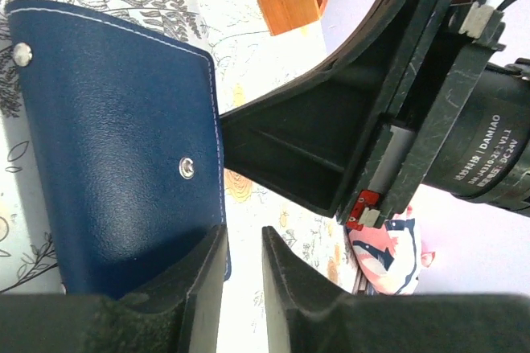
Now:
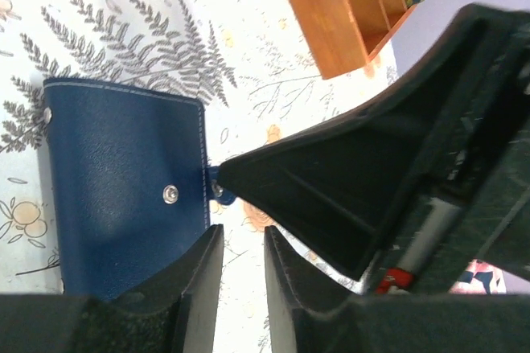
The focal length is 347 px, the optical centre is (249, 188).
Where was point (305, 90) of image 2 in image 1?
[258, 46]
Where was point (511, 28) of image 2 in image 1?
moved
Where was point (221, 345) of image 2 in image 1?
[221, 333]
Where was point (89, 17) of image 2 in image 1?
out of view
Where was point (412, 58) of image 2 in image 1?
[333, 20]
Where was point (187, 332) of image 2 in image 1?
on the gripper
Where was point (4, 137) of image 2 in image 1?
out of view
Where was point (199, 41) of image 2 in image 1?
out of view
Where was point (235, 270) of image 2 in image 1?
hidden
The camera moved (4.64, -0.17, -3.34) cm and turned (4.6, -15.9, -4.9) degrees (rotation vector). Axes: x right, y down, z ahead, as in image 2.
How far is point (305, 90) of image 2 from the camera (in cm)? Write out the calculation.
In image 1: (258, 46)
Lens distortion: small
Without the rotation = (258, 46) rotated by (-4.6, 15.9, 4.9) degrees = (367, 77)
Disparity in x = 367 − 305 = 62 px
Pixels from centre = 367 − 249 = 118 px
Depth = (focal length × move right − pixels from centre × move ahead) / disparity = (347 × 4.64 − 118 × (-3.34)) / 62 = (1610.08 − (-394.12)) / 62 = 2004.2 / 62 = 32.3 cm
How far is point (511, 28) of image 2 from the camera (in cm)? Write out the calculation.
In image 1: it moved, so can't triangulate
Estimated depth ≈ 8.8 cm
